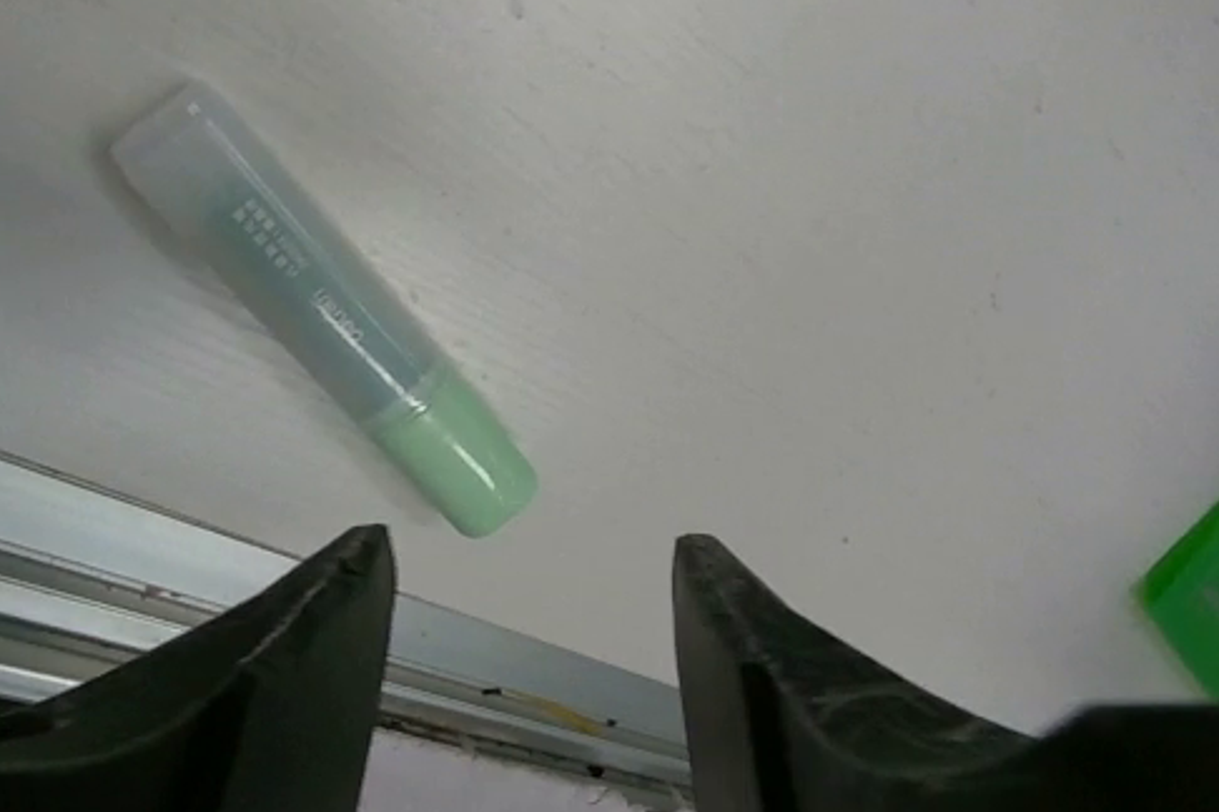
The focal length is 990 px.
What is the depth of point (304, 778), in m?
0.10
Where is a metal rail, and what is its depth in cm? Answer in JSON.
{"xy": [81, 530], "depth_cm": 22.0}
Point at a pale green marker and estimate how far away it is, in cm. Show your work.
Position in the image: (319, 342)
Edge pixels: (150, 114), (521, 509)
Size in pixels = √((521 − 150)² + (509 − 114)²) = 542 px
Physical size ≈ 11.7 cm
Distance = focal length × physical size ÷ size in pixels = 990 × 11.7 ÷ 542 = 21.4 cm
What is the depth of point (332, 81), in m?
0.19
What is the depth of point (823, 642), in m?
0.09
